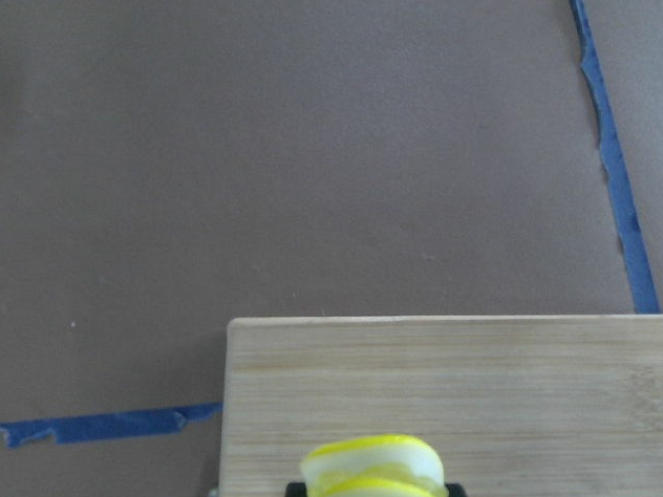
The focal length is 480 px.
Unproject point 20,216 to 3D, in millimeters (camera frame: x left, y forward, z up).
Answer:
(137, 214, 14)

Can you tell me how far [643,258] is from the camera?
0.683 feet

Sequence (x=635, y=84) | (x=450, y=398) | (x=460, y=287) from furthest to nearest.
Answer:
1. (x=635, y=84)
2. (x=460, y=287)
3. (x=450, y=398)

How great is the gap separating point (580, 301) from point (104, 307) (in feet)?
0.656

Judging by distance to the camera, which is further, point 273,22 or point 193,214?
point 273,22

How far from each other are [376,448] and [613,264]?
14.5 cm

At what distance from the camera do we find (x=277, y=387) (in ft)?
0.560

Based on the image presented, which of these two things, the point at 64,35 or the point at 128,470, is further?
the point at 64,35

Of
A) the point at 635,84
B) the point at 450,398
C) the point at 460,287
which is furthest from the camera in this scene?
the point at 635,84

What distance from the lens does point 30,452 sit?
0.190 metres

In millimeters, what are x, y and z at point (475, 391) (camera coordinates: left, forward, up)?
(-51, 171, -51)

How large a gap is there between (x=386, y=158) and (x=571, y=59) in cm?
10.4

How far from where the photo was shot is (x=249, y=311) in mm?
203

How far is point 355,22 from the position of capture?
9.36 inches

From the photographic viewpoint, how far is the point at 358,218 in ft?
0.699

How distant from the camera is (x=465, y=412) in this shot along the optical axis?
0.556 feet

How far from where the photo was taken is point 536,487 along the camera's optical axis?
165 millimetres

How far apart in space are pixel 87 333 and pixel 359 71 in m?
0.168

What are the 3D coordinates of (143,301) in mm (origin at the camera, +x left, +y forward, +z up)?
(79, 204, -22)

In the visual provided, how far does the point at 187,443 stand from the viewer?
191 mm

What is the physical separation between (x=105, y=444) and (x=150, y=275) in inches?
2.69

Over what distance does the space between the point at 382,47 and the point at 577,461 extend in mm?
193

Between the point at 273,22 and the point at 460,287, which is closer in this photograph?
the point at 460,287
